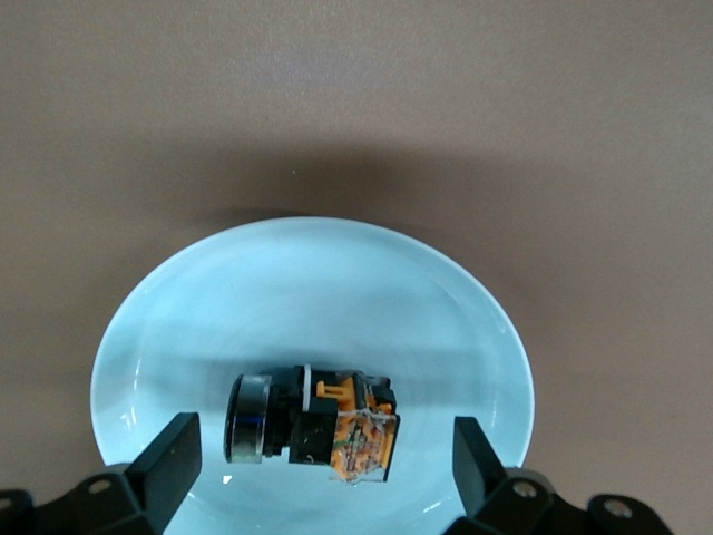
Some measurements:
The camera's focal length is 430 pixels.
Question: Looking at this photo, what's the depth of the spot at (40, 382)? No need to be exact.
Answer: 19 cm

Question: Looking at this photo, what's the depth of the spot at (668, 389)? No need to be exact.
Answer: 20 cm

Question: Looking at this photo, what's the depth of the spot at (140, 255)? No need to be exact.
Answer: 17 cm

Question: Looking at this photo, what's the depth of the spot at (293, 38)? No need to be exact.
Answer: 15 cm

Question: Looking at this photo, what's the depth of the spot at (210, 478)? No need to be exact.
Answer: 21 cm

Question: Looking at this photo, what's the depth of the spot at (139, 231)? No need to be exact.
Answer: 17 cm

